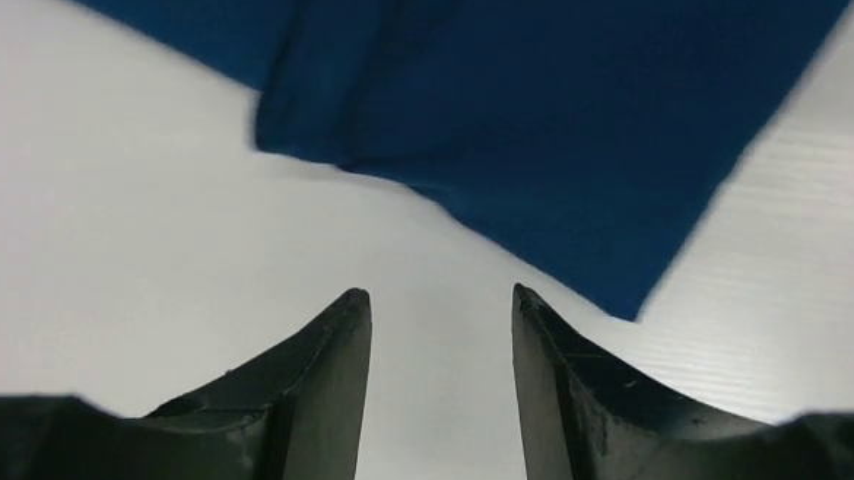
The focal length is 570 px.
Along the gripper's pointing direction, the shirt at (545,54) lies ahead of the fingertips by 12.3 cm.
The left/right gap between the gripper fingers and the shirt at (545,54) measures 4.3 cm to the right.
